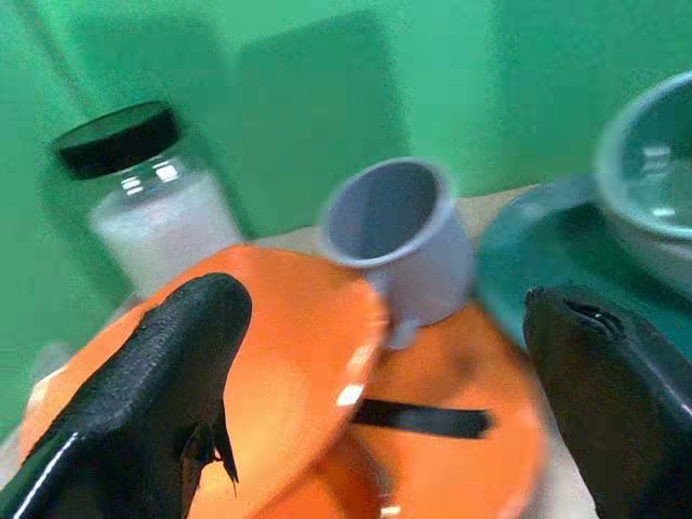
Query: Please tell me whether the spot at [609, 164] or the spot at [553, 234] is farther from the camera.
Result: The spot at [553, 234].
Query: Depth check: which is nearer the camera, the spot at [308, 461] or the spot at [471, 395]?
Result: The spot at [308, 461].
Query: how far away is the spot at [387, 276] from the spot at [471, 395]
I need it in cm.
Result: Approx. 7.8 cm.
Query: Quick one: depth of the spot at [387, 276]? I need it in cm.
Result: Approx. 23.3 cm.
